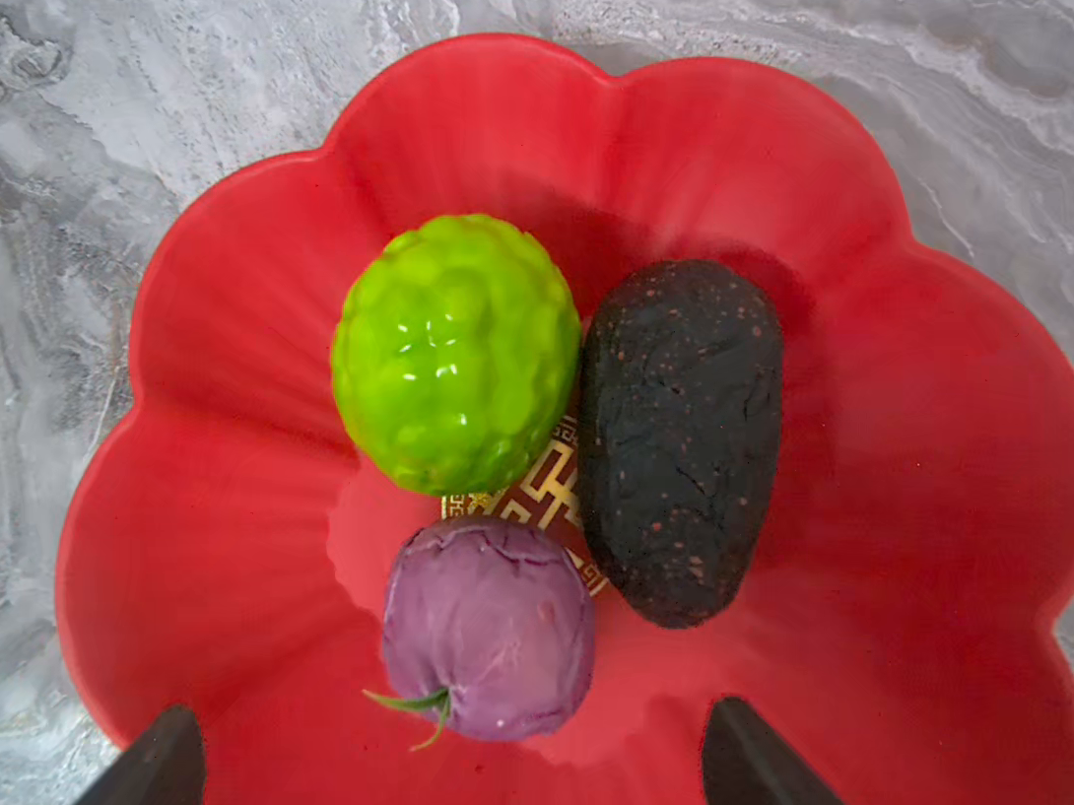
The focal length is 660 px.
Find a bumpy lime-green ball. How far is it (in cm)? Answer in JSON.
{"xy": [456, 334], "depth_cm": 15.4}
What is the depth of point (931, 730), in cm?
15.8
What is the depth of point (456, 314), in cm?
15.4
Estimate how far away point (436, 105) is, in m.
0.201
